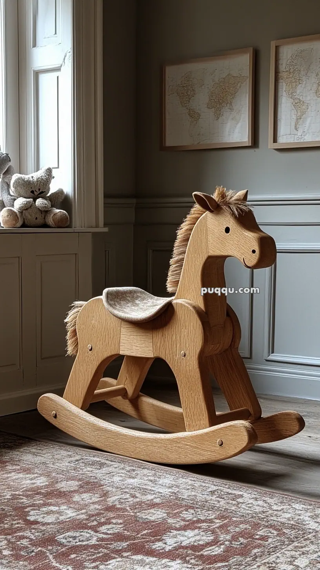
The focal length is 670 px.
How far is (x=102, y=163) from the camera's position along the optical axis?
3.24m

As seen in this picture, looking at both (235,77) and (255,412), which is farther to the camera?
(235,77)

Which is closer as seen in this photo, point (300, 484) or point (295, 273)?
point (300, 484)

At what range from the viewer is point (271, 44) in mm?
3131

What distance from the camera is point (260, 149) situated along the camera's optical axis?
3.23 m

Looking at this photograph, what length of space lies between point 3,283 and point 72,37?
1.19 meters

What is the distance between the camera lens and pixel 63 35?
308 cm

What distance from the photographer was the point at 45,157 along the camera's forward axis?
320cm

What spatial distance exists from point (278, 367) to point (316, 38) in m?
1.55

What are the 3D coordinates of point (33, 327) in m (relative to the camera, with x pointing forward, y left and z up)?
(2.95, 0.56, -0.19)

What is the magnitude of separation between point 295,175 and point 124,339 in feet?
4.38

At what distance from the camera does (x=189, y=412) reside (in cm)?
213

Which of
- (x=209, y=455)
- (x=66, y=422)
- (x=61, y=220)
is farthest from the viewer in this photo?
(x=61, y=220)

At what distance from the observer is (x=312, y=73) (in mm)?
3041

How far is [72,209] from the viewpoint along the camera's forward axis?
3125 mm

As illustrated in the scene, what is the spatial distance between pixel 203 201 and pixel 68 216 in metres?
1.11

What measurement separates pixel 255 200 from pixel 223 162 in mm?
269

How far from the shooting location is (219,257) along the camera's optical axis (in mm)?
2180

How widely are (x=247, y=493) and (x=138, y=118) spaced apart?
228 centimetres

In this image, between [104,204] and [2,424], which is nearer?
[2,424]

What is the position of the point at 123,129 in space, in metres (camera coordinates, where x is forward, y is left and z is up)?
(3.53, 0.19, 0.83)

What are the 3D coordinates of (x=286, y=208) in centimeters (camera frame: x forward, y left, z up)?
(318, -61, 36)

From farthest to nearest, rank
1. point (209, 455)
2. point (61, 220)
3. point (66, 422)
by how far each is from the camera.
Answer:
point (61, 220) → point (66, 422) → point (209, 455)
